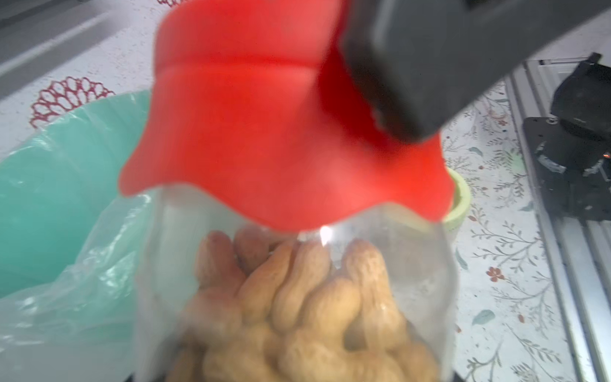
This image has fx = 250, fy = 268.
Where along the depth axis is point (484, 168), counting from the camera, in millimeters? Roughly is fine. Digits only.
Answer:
425
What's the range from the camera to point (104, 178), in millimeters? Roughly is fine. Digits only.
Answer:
279
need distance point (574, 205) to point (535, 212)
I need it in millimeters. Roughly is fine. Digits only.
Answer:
40
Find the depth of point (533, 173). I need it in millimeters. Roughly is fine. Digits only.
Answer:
404
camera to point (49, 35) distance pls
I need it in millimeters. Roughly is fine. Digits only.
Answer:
406
